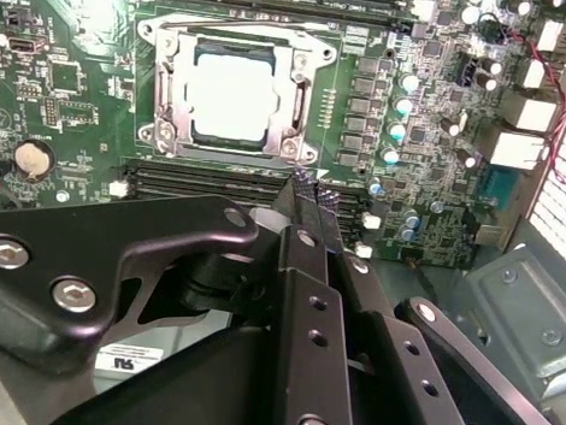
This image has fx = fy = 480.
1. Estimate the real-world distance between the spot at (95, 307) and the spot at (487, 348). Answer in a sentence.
The actual distance between the spot at (95, 307) and the spot at (487, 348) is close to 20.2 centimeters.
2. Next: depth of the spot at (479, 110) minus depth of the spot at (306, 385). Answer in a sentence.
The camera's distance to the spot at (479, 110) is greater than its distance to the spot at (306, 385) by 19.7 centimeters.
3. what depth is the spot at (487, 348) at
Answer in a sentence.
Seen from the camera, the spot at (487, 348) lies at a depth of 22.2 centimeters.
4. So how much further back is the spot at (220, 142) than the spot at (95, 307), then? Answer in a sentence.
Depth-wise, the spot at (220, 142) exceeds the spot at (95, 307) by 20.0 centimeters.
